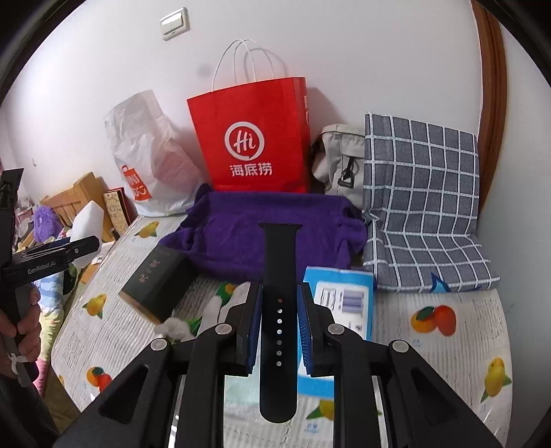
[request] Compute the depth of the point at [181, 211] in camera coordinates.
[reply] The point at [181, 211] appears at a camera distance of 493 millimeters.
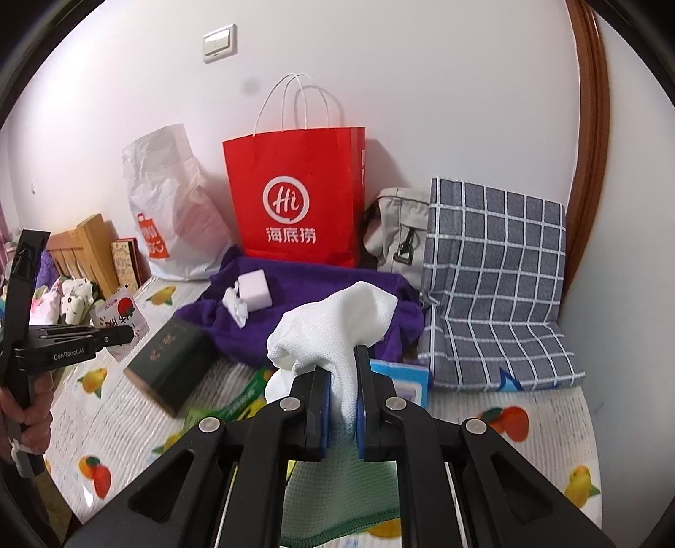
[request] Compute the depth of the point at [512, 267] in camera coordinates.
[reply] The point at [512, 267] appears at a camera distance of 349 millimeters.
